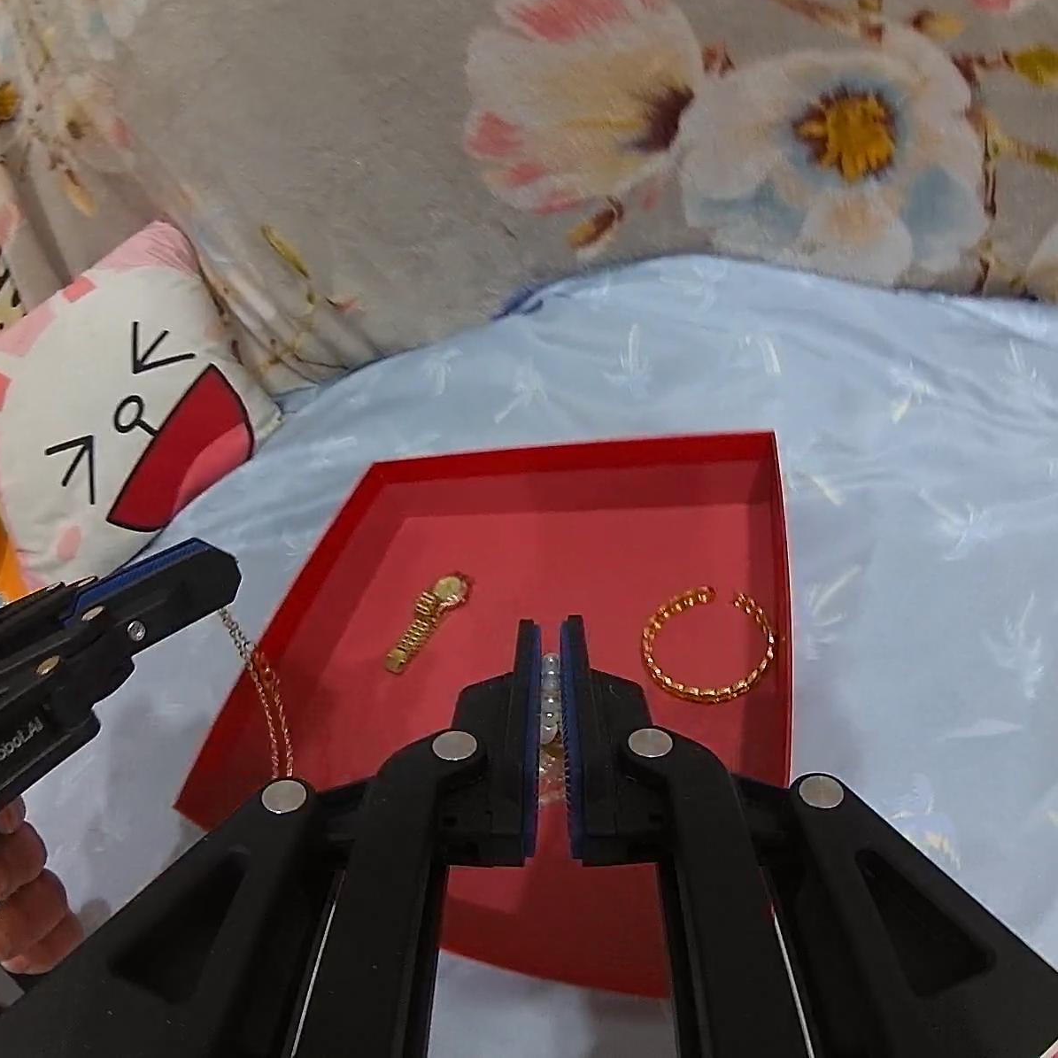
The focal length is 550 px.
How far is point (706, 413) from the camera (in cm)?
30.9
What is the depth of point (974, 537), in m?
0.216
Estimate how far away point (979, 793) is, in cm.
13.9
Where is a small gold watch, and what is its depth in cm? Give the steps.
Location: (428, 620)
Edge pixels: (383, 664), (465, 574)
Size in pixels = √((465 − 383)² + (664 − 574)²) = 122 px
Actual size ≈ 6.7 cm
Depth = focal length × actual size / size in pixels = 550 × 6.7 / 122 = 30.2 cm
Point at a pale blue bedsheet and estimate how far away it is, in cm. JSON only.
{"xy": [991, 527], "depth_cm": 21.4}
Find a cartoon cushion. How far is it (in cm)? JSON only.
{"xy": [113, 420], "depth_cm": 40.1}
